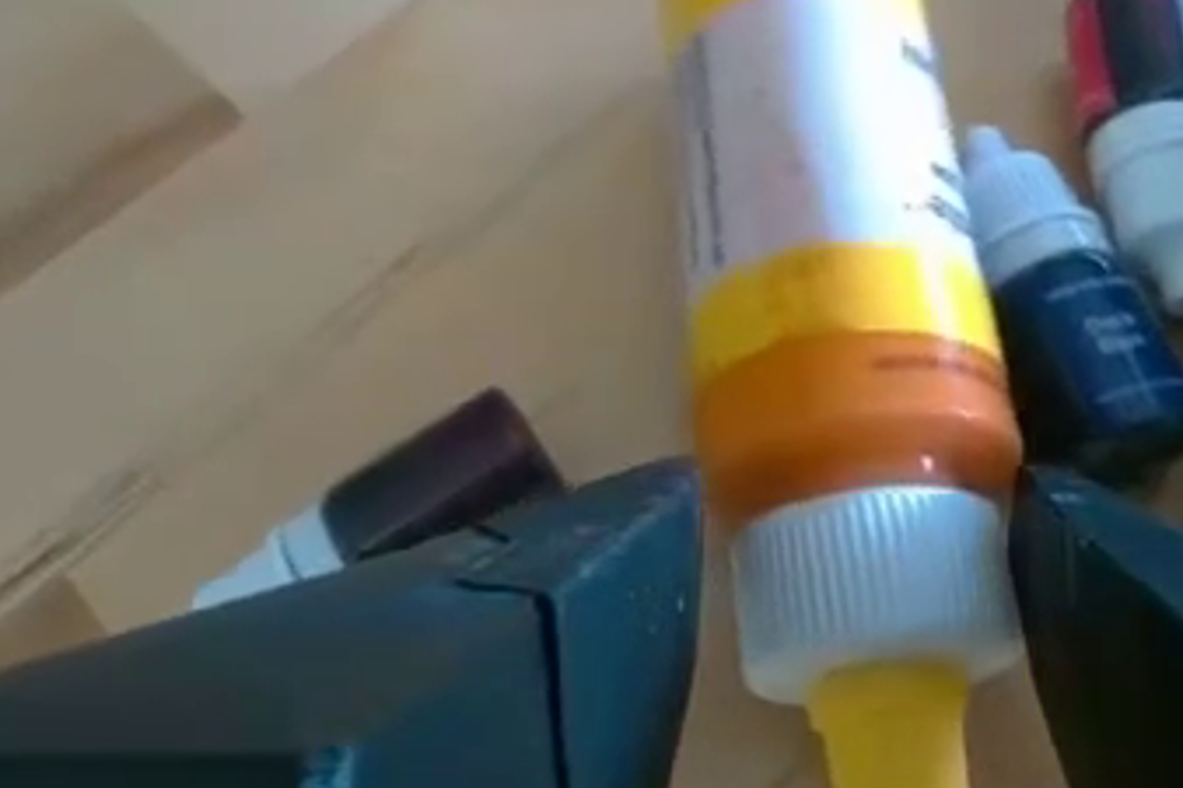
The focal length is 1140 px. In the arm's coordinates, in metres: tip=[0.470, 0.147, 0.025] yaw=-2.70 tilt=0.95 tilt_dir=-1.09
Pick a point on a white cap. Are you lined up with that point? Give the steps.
White cap: pixel (869, 569)
Going straight down, the gripper lands at: (870, 508)
Gap right in the picture ≈ 0.000 m
Gap up in the picture ≈ -0.009 m
Picture right, in the arm's axes = (cos(yaw), sin(yaw)) = (cos(-2.70), sin(-2.70)) = (-0.904, -0.427)
Picture up, in the arm's axes = (-sin(yaw), cos(yaw)) = (0.427, -0.904)
Move = gap right × picture right + gap up × picture up = 0.000 × (-0.904, -0.427) + (-0.009) × (0.427, -0.904) = (-0.004, 0.008) m
New position = tip + move = (0.470, 0.147) + (-0.004, 0.008) = (0.466, 0.155) m
Length of the move = √((-0.004)² + 0.008²) = 0.009 m
Lined up (within 0.02 m)? 0.009 < 0.02, so yes
